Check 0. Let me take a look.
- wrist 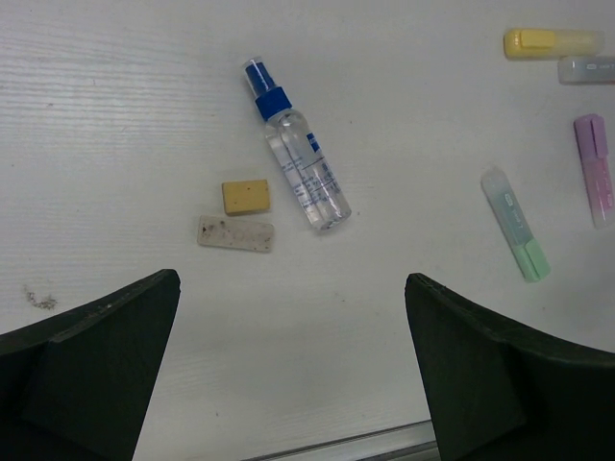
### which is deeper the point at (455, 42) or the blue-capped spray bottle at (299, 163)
the point at (455, 42)

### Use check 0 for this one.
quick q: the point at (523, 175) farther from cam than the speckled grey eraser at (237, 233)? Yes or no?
yes

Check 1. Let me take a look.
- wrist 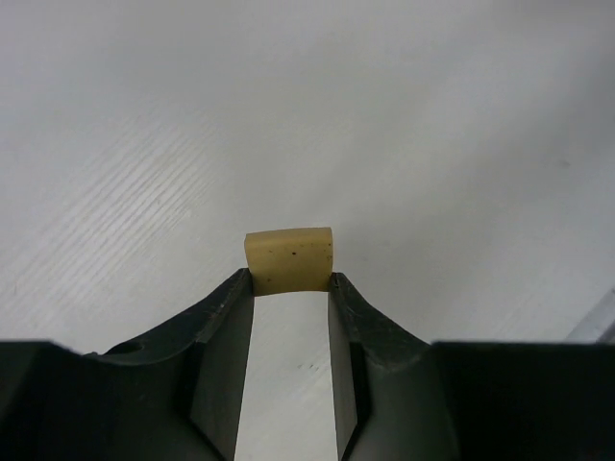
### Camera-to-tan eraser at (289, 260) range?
137 mm

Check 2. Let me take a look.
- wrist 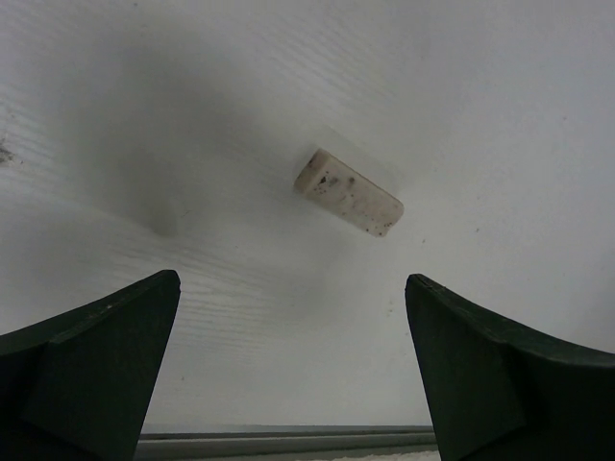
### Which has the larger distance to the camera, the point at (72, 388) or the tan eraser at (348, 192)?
the tan eraser at (348, 192)

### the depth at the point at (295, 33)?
127 mm

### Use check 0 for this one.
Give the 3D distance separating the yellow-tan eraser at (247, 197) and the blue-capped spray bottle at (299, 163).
44 mm

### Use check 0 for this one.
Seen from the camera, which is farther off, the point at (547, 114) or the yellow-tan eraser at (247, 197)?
the point at (547, 114)

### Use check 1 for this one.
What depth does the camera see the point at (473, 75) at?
254 mm

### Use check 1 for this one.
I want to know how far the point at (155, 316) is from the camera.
240 mm

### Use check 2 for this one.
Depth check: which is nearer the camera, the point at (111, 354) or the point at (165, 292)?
the point at (111, 354)

